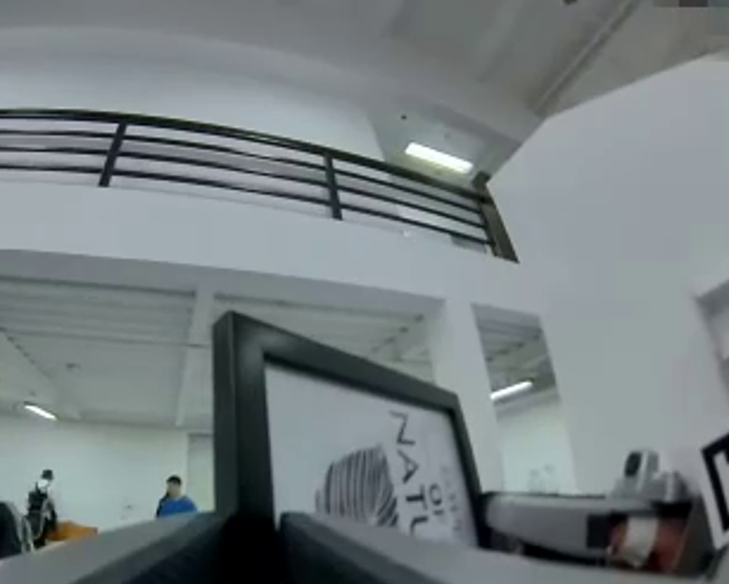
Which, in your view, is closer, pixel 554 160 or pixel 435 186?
pixel 554 160

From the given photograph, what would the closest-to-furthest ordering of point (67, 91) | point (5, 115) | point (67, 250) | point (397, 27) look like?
point (67, 250)
point (5, 115)
point (67, 91)
point (397, 27)

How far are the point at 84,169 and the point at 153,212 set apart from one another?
2.334 ft

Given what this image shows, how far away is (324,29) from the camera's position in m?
3.188

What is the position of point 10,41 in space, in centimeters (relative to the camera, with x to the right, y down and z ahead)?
(-306.3, -260.6, 193.1)

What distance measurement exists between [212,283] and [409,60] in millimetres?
3241

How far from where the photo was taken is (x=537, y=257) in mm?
2784

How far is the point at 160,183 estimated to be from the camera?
2117 millimetres

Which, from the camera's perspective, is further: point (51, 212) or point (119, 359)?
point (119, 359)

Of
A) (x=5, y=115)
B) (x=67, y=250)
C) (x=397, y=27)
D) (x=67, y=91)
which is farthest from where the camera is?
(x=397, y=27)

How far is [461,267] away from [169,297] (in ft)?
6.811

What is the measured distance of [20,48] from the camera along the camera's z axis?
2.028 meters

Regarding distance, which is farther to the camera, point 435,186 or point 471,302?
point 435,186

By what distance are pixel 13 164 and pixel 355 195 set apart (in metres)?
2.564

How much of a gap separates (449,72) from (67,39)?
3.901 metres

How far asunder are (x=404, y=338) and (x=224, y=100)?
8.983 feet

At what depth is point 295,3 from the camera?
2.939 metres

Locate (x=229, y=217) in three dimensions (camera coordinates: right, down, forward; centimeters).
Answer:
(-78.8, -46.8, 201.8)

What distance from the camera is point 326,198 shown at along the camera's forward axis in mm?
2710

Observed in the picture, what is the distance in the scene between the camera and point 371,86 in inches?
139.70

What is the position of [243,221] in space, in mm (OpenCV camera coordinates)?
(-706, -437, 2046)

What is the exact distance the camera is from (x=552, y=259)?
2.670m

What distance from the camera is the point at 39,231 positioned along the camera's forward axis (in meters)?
1.418
